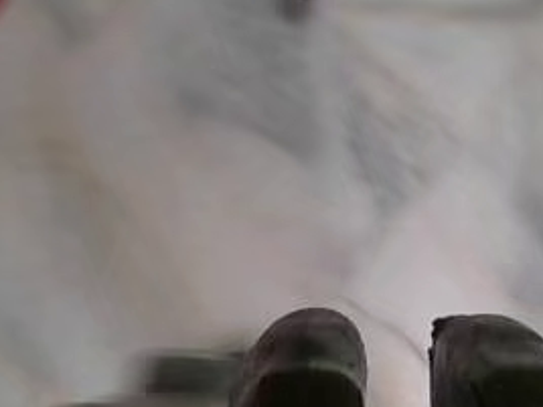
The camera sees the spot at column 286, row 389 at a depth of 71 mm.
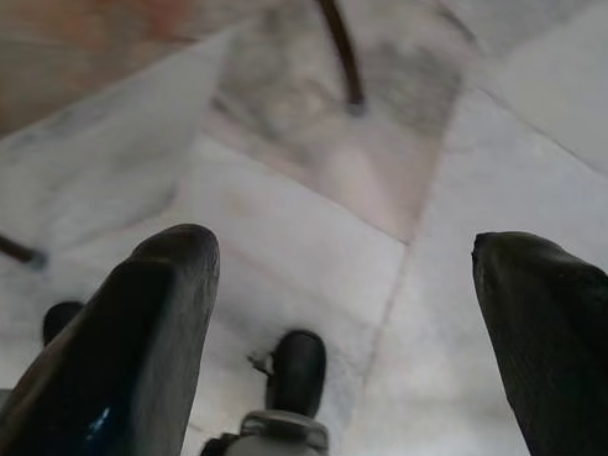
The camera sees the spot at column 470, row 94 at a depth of 667 mm.
